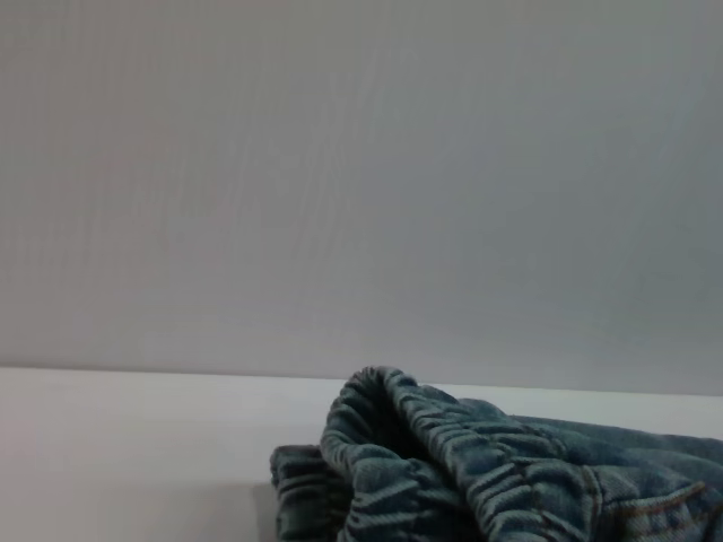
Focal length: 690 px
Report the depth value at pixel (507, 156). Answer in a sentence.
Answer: The camera sees pixel (507, 156) at a depth of 13.7 inches.
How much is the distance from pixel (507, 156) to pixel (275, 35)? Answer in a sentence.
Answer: As the crow flies, pixel (507, 156) to pixel (275, 35) is 5.2 inches.
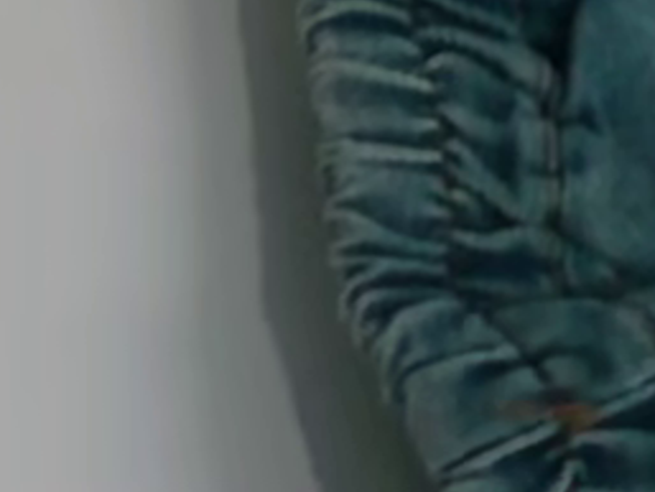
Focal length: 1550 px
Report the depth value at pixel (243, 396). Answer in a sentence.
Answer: The camera sees pixel (243, 396) at a depth of 10.9 inches.
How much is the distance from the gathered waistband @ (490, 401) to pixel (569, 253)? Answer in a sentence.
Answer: As the crow flies, the gathered waistband @ (490, 401) to pixel (569, 253) is 1.8 inches.
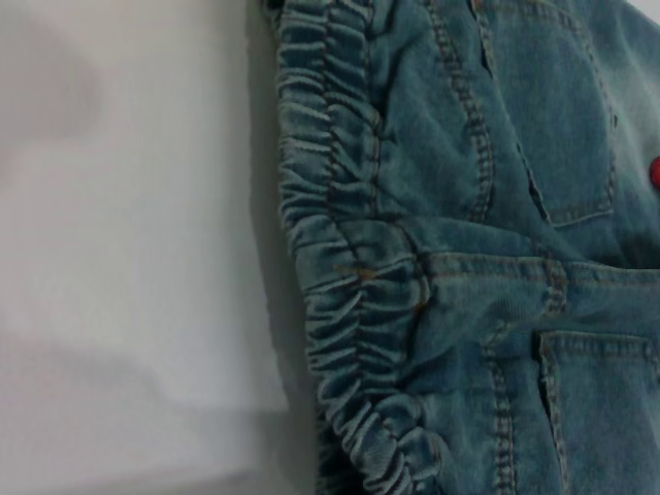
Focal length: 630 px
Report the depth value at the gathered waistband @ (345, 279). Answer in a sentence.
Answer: The camera sees the gathered waistband @ (345, 279) at a depth of 10.4 inches.
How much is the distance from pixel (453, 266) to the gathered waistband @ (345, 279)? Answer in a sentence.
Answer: As the crow flies, pixel (453, 266) to the gathered waistband @ (345, 279) is 2.2 inches.
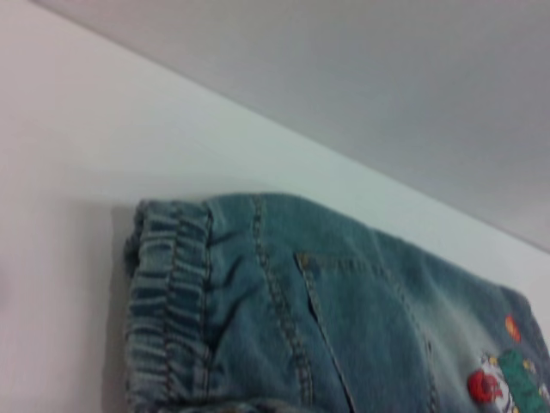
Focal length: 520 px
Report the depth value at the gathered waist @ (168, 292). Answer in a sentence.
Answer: The camera sees the gathered waist @ (168, 292) at a depth of 11.7 inches.
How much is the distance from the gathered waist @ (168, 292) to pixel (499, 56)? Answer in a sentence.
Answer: As the crow flies, the gathered waist @ (168, 292) to pixel (499, 56) is 12.3 inches.
